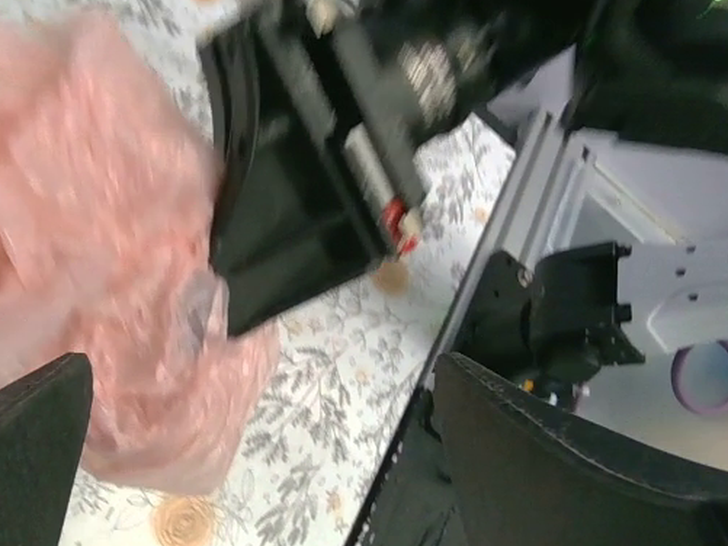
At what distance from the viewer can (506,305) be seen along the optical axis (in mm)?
584

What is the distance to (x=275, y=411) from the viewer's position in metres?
0.442

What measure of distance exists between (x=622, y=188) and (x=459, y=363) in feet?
2.260

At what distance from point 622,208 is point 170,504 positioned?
1.945ft

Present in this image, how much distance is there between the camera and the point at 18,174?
0.143 meters

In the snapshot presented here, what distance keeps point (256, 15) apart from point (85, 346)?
0.118 m

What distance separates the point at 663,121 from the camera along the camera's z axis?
0.246 m

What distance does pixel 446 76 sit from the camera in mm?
236

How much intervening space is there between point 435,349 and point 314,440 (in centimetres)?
14.1

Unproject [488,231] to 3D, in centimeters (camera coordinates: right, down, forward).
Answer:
(11.7, -4.0, 62.4)

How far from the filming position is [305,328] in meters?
0.478

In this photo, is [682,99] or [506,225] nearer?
[682,99]

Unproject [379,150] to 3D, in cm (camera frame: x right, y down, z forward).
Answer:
(0.5, -4.2, 21.7)

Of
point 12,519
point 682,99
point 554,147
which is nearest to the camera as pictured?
point 12,519

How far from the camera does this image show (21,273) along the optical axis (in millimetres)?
141

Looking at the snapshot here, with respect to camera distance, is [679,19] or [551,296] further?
[551,296]

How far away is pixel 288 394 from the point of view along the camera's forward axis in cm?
45.2

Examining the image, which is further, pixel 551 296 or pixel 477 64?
pixel 551 296

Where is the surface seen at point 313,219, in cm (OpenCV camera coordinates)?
(-2.0, -2.0, 23.3)

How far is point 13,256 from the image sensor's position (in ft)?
0.454

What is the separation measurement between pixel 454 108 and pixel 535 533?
0.178 meters

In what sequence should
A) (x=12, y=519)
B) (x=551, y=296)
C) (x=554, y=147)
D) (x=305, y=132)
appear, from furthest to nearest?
(x=554, y=147), (x=551, y=296), (x=305, y=132), (x=12, y=519)

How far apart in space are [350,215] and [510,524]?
139 mm
